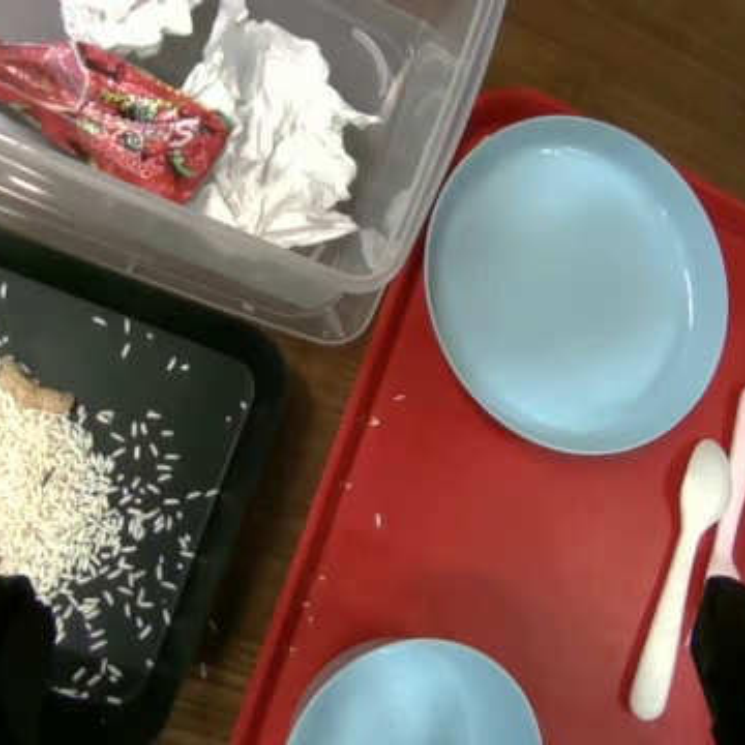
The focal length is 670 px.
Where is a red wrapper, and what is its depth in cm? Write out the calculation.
Pixel: (108, 112)
Edge pixels: (43, 132), (91, 46)
Size in the image = √((91 − 43)² + (132 − 46)²) = 98 px
Actual size ≈ 4.6 cm
Depth = focal length × actual size / size in the image = 670 × 4.6 / 98 = 31.4 cm
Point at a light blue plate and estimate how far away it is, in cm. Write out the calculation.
Pixel: (576, 276)
Edge pixels: (556, 118), (597, 451)
Size in the image = √((597 − 556)² + (451 − 118)²) = 336 px
Actual size ≈ 18.6 cm
Depth = focal length × actual size / size in the image = 670 × 18.6 / 336 = 37.1 cm
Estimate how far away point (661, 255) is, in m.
0.394
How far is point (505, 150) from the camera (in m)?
0.370
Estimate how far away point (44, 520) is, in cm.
29.1
